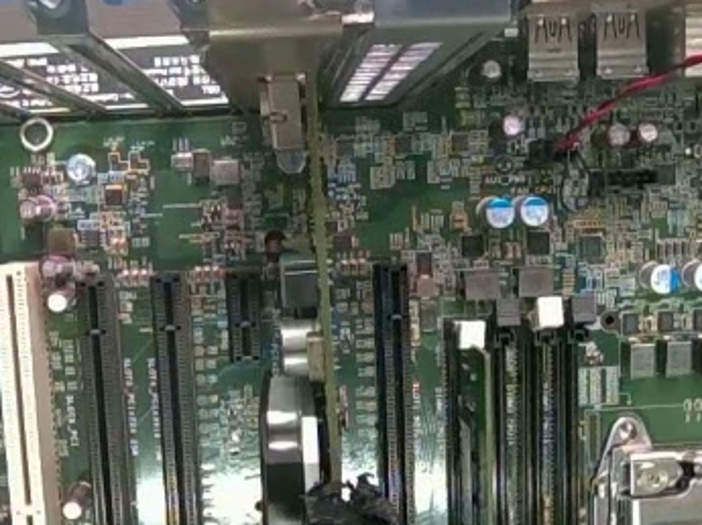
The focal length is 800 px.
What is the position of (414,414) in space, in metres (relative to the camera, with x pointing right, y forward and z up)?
(0.018, 0.229, -0.043)

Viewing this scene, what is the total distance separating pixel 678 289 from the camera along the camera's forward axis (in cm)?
23.2

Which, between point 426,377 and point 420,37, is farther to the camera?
point 426,377

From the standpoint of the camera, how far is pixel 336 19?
11.3 centimetres

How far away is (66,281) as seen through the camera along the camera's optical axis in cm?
21.6

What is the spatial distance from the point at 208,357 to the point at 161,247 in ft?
0.11

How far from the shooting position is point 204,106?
0.21m

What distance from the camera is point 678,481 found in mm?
235

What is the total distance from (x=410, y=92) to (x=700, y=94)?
0.284ft

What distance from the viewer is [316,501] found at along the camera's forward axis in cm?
15.4

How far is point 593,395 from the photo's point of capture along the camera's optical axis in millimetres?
233

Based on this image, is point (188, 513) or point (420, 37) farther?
point (188, 513)

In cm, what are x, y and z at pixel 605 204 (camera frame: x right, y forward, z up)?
(7.1, 23.0, 1.6)

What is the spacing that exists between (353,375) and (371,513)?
78 millimetres

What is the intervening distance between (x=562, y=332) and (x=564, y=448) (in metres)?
0.04

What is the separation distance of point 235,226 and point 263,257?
0.01 meters

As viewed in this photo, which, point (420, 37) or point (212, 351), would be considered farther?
point (212, 351)

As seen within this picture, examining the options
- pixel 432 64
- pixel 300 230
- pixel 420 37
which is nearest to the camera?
pixel 420 37

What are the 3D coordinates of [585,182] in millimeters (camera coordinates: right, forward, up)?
(65, 228, 22)

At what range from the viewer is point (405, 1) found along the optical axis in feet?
0.37

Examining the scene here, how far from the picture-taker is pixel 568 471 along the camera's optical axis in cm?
23.3

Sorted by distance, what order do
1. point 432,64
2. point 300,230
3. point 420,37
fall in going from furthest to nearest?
point 300,230 → point 432,64 → point 420,37

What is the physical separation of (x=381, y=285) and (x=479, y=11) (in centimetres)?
11.6
